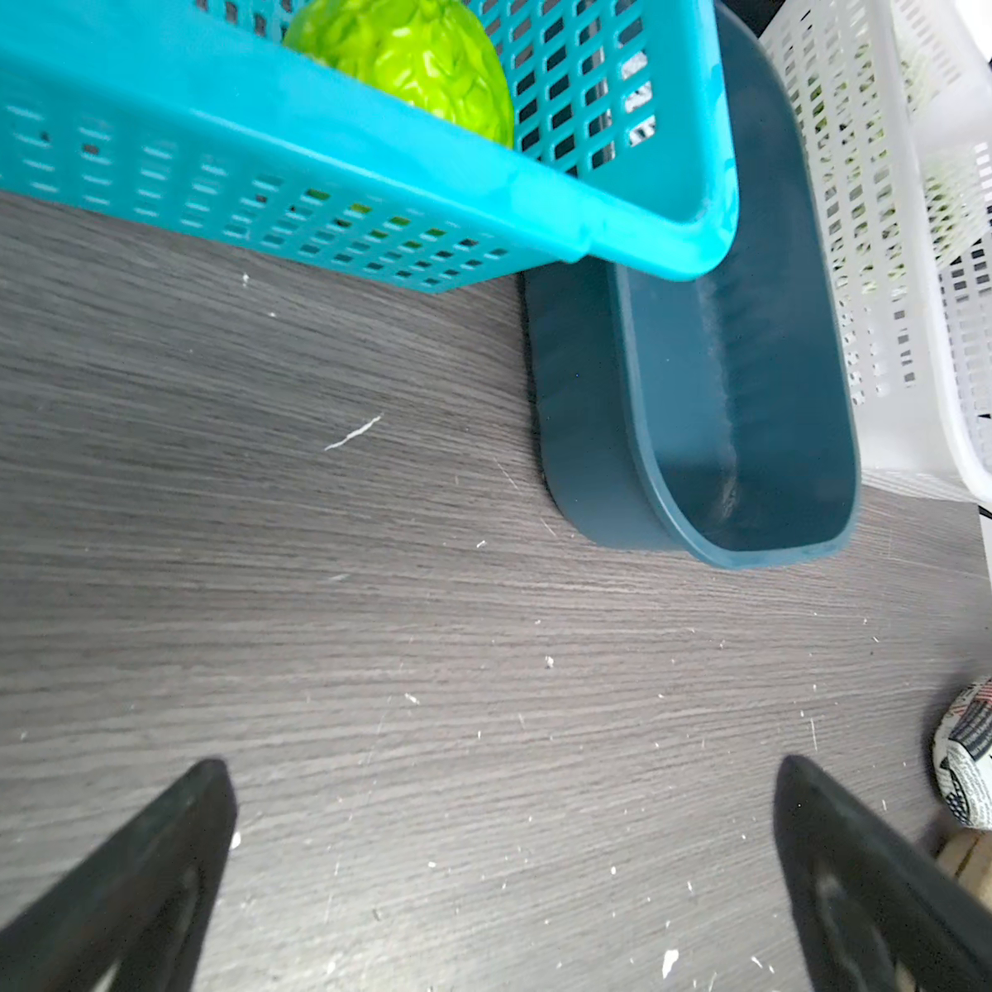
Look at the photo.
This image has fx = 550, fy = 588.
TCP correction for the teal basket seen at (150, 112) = 4.4 centimeters left, 9.5 centimeters up
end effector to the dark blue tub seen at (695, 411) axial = 22.3 centimeters
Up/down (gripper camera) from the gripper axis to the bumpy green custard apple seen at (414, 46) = up
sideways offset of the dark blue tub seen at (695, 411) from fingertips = 11.1 centimeters right
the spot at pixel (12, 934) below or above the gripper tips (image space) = below
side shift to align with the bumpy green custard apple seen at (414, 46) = 2.0 centimeters left
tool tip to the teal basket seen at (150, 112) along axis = 2.1 centimeters
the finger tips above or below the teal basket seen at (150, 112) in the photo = below
